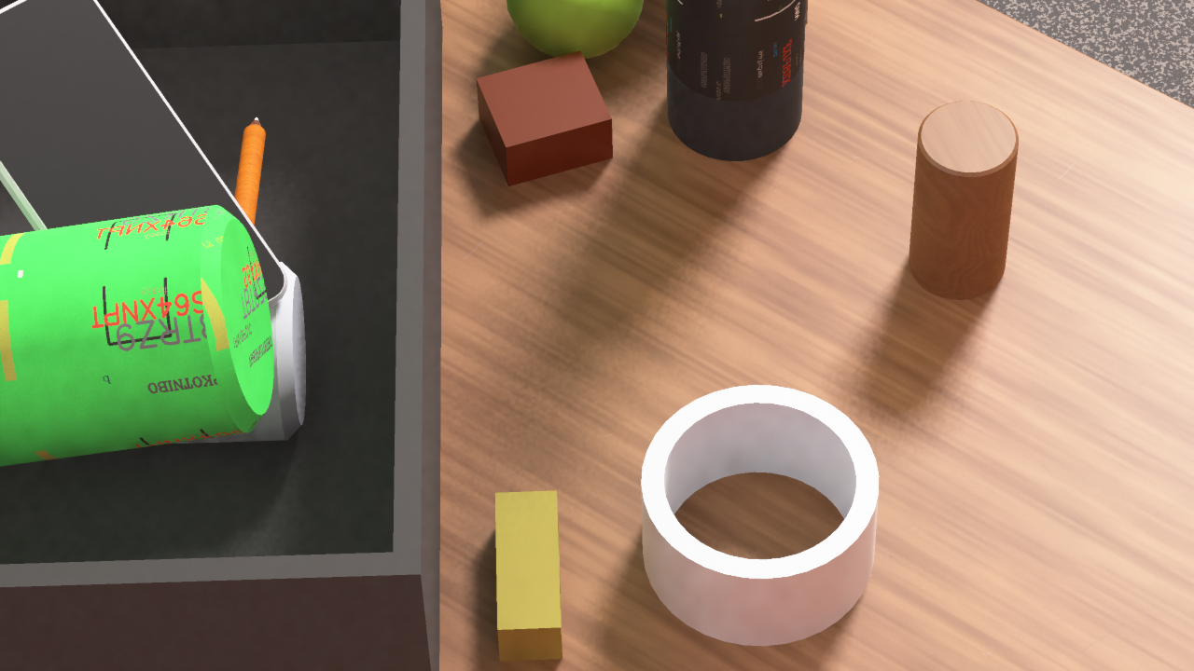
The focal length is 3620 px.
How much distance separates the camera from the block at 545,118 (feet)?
around 5.2 ft
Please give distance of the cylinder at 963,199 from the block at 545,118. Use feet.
around 0.6 ft
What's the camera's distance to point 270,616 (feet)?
around 4.4 ft
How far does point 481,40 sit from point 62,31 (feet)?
around 0.8 ft
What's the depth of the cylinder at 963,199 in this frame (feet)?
around 4.9 ft
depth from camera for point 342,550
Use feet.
around 4.8 ft
